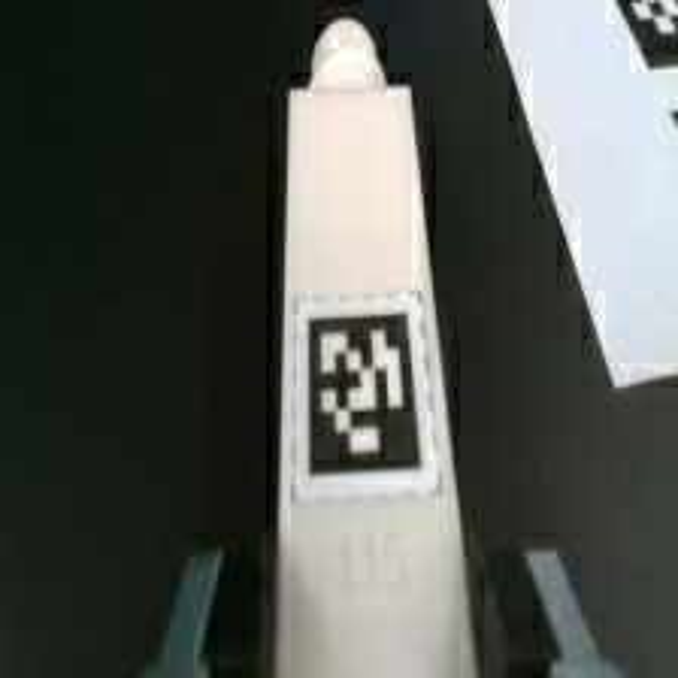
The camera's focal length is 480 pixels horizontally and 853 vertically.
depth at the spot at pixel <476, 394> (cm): 12.1
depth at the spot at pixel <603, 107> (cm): 16.3
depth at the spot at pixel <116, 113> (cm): 15.8
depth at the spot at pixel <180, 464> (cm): 11.3
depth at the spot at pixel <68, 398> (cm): 11.9
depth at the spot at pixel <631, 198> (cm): 14.7
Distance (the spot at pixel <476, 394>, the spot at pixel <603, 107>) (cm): 8.6
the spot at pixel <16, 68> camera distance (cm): 16.6
